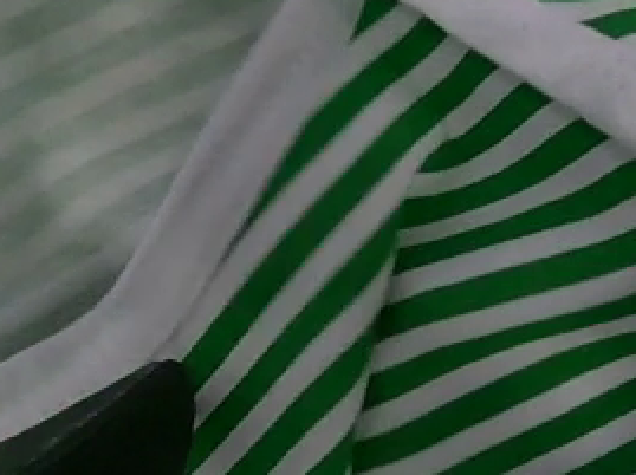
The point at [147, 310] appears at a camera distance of 15 cm.
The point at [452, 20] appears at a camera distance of 14 cm.
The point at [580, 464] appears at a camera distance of 14 cm.
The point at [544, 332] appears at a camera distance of 14 cm.
